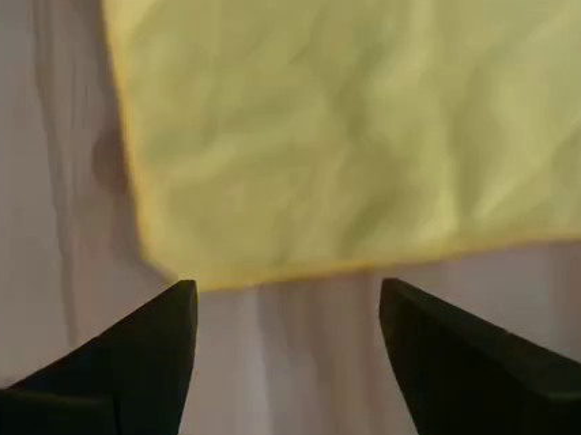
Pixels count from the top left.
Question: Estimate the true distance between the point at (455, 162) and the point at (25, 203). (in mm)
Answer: Around 210mm.

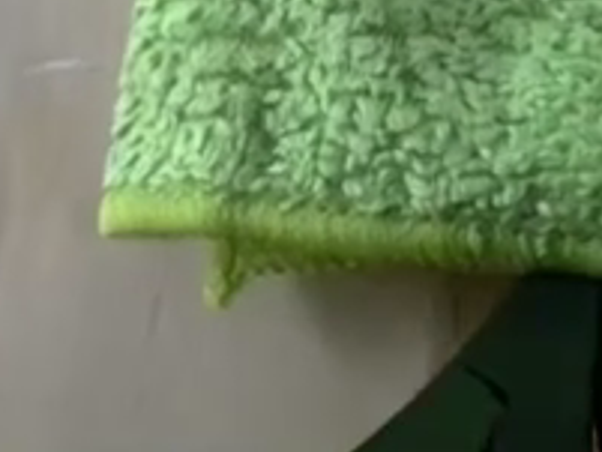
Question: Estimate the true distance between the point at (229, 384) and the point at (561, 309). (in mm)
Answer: Around 47mm.

